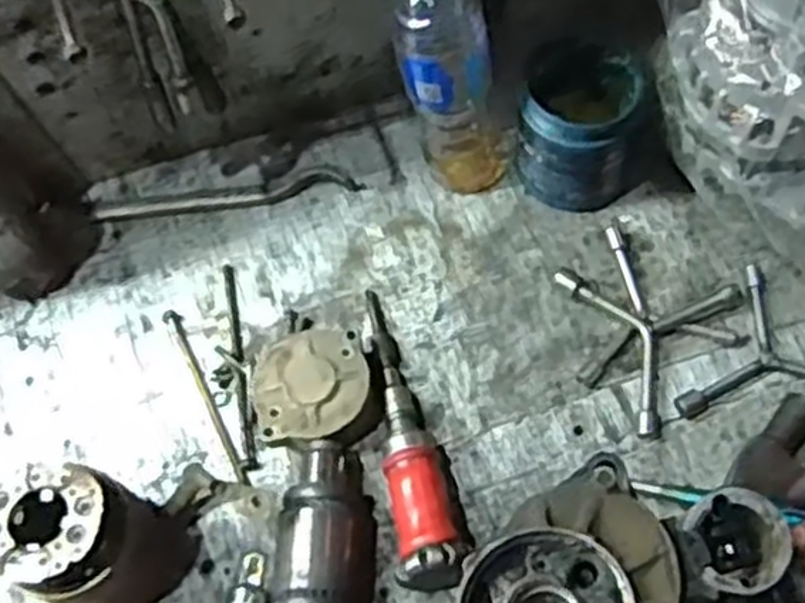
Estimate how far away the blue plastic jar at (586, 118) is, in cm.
72.7
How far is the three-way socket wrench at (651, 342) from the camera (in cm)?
70.3
